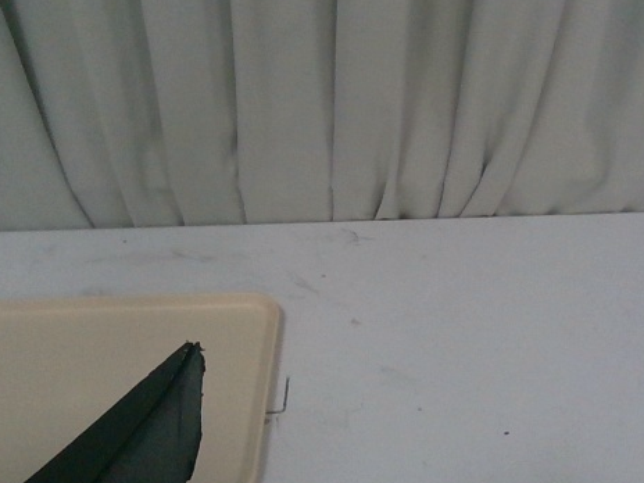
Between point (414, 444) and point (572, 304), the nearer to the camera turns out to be point (414, 444).
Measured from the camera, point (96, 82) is 20.4 in away.
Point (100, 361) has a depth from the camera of 18.7 in.
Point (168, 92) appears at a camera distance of 20.7 in.
